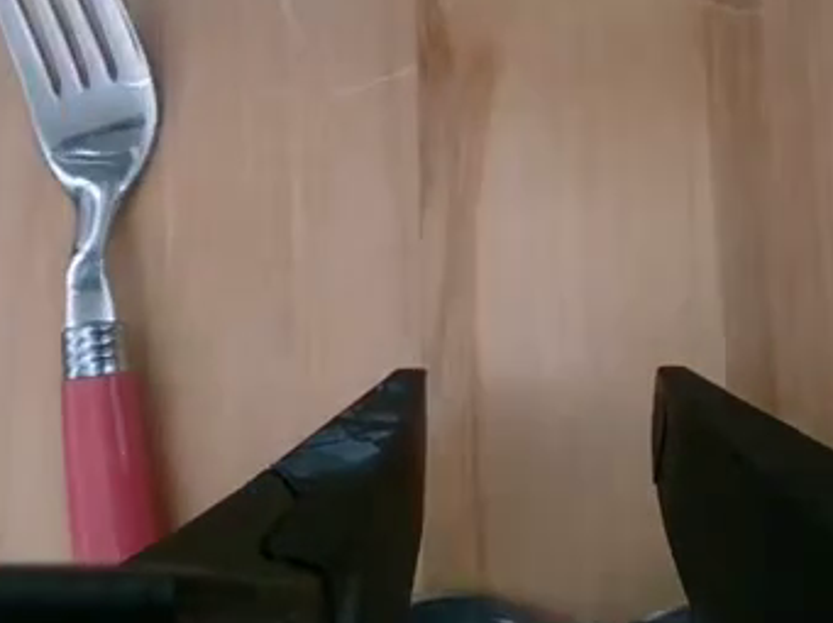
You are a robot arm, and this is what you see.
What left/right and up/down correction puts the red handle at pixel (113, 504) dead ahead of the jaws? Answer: Move the gripper 69 mm left and 28 mm down.
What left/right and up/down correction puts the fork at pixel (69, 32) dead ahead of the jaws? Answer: Move the gripper 88 mm left and 47 mm up.
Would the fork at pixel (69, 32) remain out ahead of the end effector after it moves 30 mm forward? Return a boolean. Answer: true
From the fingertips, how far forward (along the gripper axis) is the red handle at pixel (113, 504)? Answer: Close to 17 mm.
